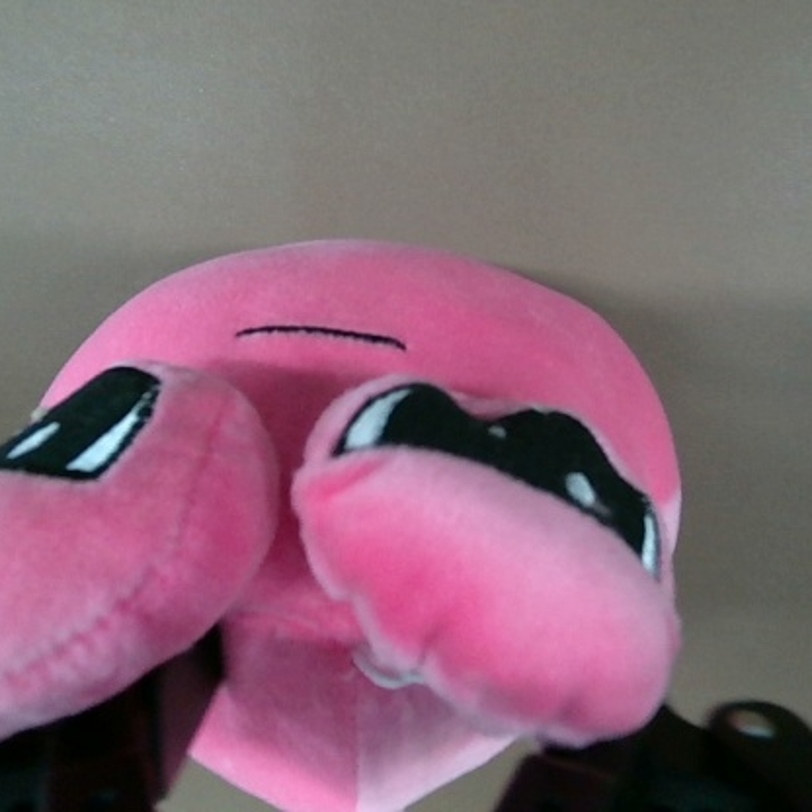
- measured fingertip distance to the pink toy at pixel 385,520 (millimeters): 65
